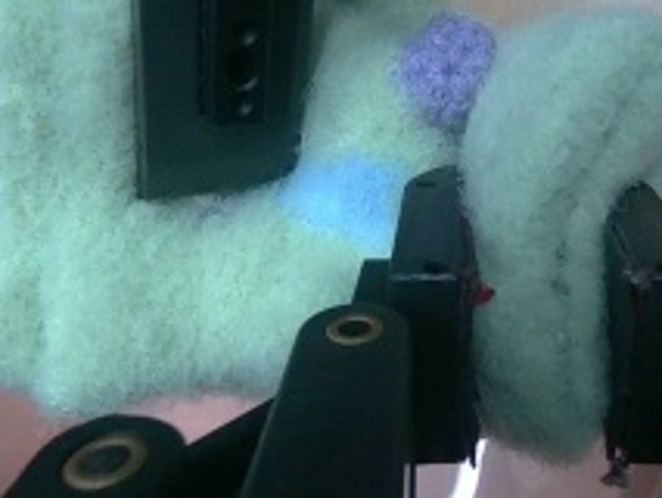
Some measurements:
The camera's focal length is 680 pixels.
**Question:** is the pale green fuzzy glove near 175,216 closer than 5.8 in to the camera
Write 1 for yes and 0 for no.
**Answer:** 1

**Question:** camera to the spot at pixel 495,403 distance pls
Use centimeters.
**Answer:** Its depth is about 8.2 cm.

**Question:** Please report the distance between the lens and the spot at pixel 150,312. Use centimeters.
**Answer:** The camera is 9.2 cm from the spot at pixel 150,312.

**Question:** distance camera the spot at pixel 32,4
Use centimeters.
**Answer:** Somewhere near 10.6 cm.

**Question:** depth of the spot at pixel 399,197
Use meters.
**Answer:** Maybe 0.091 m.

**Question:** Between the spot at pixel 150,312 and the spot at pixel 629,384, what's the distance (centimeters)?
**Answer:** Looks like 5.9 cm.

